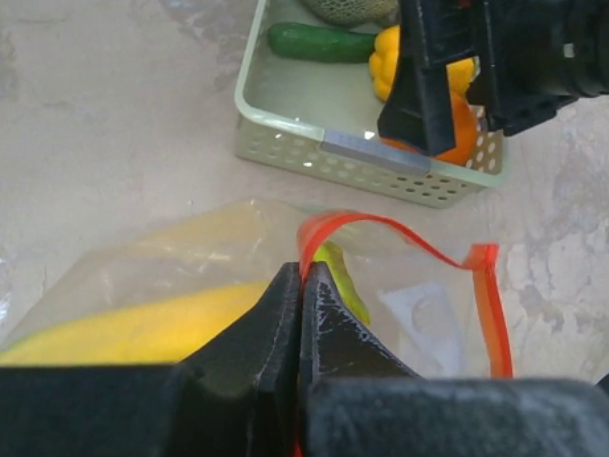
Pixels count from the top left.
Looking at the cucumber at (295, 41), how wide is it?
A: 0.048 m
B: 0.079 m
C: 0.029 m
C: 0.029 m
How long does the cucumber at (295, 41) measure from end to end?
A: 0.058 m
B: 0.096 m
B: 0.096 m
